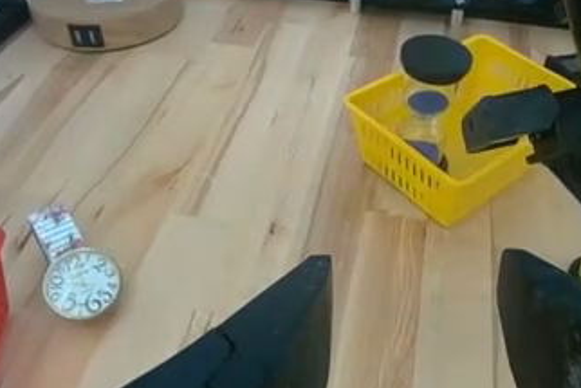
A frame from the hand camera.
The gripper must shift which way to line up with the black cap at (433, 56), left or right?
right
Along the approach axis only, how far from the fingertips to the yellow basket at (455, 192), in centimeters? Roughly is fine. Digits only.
24
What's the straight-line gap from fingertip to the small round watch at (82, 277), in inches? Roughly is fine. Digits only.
11
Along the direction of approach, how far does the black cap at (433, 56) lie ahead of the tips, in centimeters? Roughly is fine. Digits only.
28
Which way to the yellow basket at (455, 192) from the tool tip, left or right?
right
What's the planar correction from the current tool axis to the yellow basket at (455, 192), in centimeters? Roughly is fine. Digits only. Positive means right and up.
4, -8
